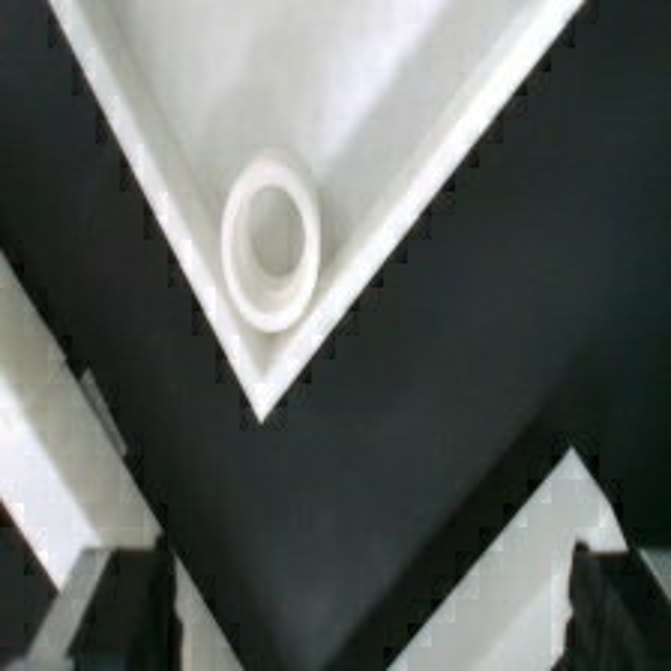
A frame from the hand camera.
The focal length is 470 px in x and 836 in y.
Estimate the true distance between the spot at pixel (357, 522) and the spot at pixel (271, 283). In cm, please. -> 7.2
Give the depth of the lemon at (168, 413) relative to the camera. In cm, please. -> Not in this picture
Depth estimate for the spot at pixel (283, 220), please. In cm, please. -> 18.2
